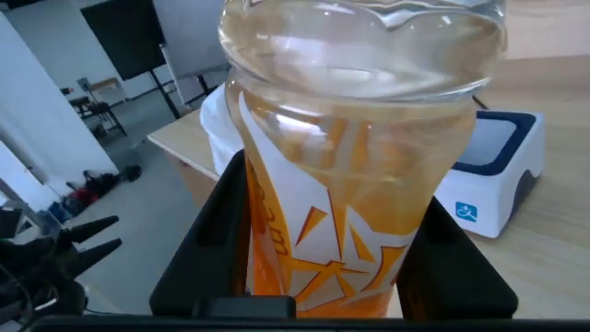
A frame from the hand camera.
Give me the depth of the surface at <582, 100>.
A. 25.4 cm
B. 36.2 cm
B
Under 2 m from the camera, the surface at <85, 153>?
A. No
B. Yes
A
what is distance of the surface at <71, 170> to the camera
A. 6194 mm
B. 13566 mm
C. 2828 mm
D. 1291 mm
C
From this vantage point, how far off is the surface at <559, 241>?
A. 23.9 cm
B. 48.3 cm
A
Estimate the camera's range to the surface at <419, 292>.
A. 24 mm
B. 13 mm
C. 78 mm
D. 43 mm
C
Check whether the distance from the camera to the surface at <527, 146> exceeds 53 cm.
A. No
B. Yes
A
